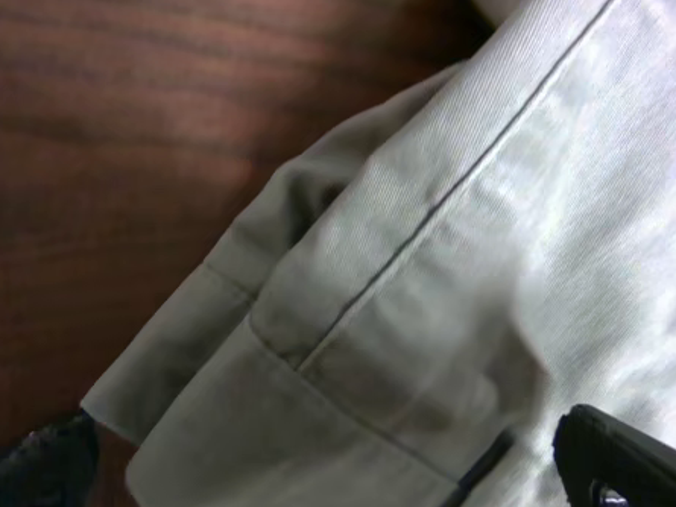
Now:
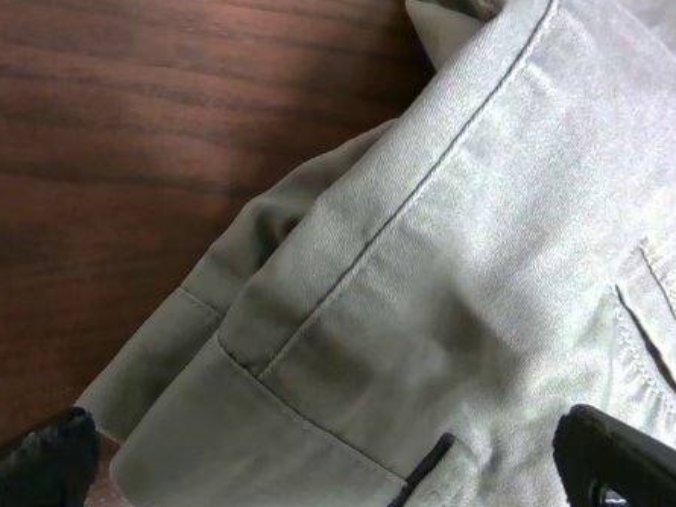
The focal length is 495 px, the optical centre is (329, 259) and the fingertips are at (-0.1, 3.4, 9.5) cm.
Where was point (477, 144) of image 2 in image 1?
[568, 88]
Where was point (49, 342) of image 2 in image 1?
[54, 323]
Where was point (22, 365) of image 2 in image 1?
[23, 349]
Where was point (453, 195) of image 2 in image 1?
[536, 150]
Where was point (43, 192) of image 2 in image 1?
[45, 152]
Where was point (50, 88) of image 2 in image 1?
[53, 35]
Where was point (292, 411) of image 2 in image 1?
[336, 408]
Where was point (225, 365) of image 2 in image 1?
[259, 354]
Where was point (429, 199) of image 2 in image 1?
[509, 155]
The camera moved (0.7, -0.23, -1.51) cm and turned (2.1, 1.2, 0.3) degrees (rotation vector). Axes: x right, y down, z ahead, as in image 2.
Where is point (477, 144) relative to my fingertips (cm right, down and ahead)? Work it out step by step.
Same point in image 1: (568, 88)
Lens distortion: small
With the camera's turn undone = (568, 88) rotated by (-2.1, -1.2, -0.3) degrees = (552, 108)
Disparity in x = 552 − 477 = 75 px
Pixels from centre = 552 − 329 = 223 px
Depth = (focal length × move right − pixels from centre × move ahead) ÷ disparity = (495 × 0.7 − 223 × (-1.51)) ÷ 75 = (346.5 − (-336.73)) ÷ 75 = 683.23 ÷ 75 = 9.1 cm
Right of the camera = (x − centre x) × depth ÷ focal length = (477 − 329) × 9.1 ÷ 495 = 2.7 cm
Down from the camera = (y − centre y) × depth ÷ focal length = (144 − 259) × 9.1 ÷ 495 = -2.1 cm
Offset = (right, down, depth) − fingertips = (2.7, -2.1, 9.1) − (-0.1, 3.4, 9.5) = (2.8, -5.5, -0.4) cm
Would the fingertips close on that exact spot? no
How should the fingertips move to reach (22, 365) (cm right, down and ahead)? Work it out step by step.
Same point in image 1: (23, 349)
Lens distortion: small, but the shift is too small to rely on once the turn is undone
Depth by eye ≈ 11.0 cm
Right of the camera = (x − centre x) × depth ÷ focal length = (22 − 329) × 11.0 ÷ 495 = -6.8 cm
Down from the camera = (y − centre y) × depth ÷ focal length = (365 − 259) × 11.0 ÷ 495 = 2.4 cm
Offset = (right, down, depth) − fingertips = (-6.8, 2.4, 11.0) − (-0.1, 3.4, 9.5) = (-6.7, -1.0, 1.5) cm
Would the fingertips close on that exact spot? no
